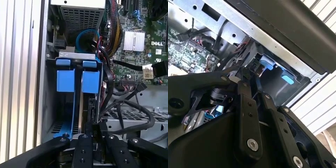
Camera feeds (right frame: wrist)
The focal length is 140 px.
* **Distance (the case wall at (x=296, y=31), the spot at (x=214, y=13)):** 114 mm
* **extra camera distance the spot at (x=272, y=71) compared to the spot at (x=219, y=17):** 59 mm
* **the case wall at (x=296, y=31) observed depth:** 127 mm
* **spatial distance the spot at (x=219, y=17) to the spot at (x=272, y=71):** 119 mm
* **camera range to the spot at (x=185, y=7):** 173 mm
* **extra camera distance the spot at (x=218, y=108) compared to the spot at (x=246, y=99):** 88 mm
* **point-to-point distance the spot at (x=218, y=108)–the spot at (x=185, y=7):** 139 mm
